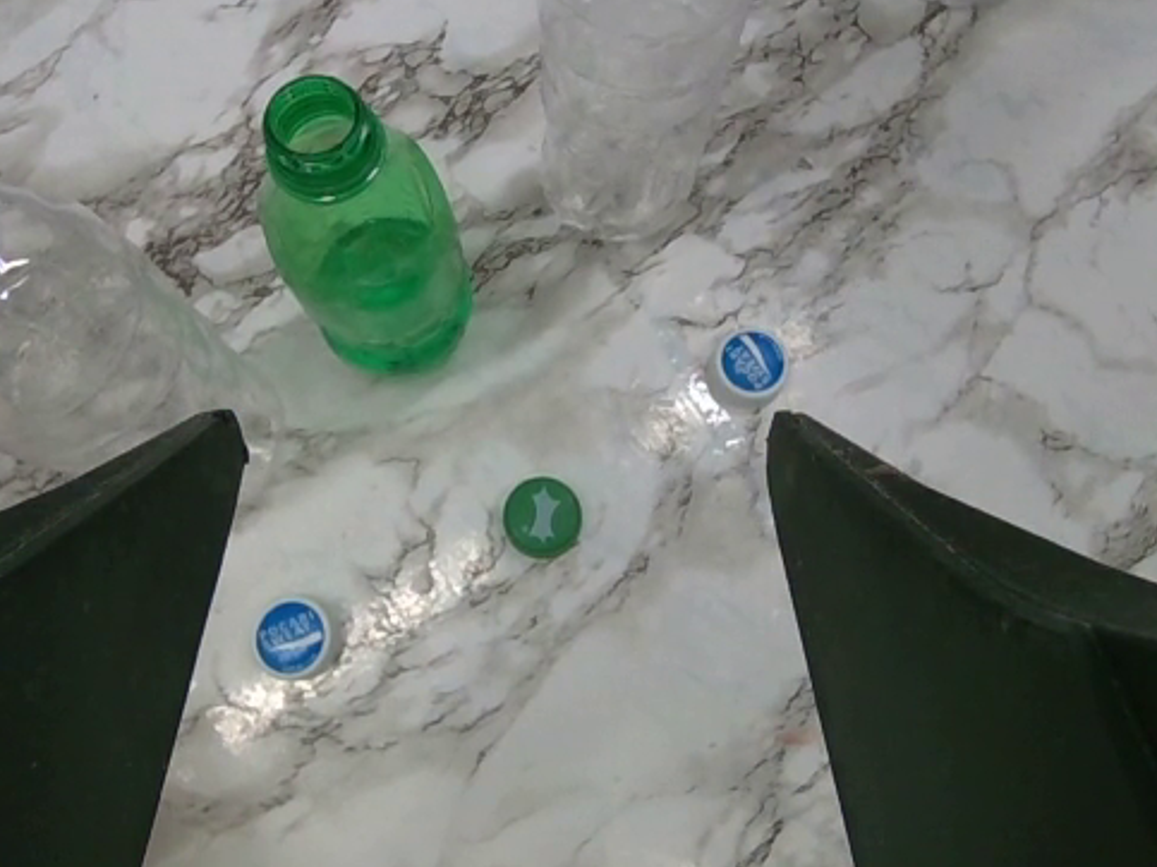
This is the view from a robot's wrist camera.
### Is a right pan the correct fix for the blue cap seen at 298,640 being off-centre?
No

### If I'm looking into the lens and want the green bottle seen at 360,233 moved next to the green cap seen at 542,516, do I move it to my right or left?
Left

### Which piece, left or right, would the green cap seen at 542,516 land in if the picture were sliced top to bottom at a point between the green bottle seen at 360,233 and the green cap seen at 542,516?
Right

